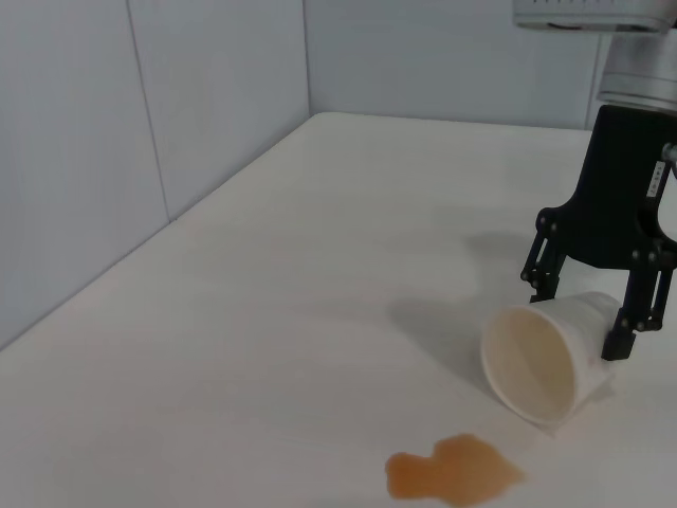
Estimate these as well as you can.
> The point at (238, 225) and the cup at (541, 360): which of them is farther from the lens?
point at (238, 225)
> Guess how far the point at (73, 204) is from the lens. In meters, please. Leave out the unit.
0.549
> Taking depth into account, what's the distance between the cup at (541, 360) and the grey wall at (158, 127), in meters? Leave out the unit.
0.427
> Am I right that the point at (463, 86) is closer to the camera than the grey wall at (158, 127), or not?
no
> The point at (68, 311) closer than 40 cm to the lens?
no
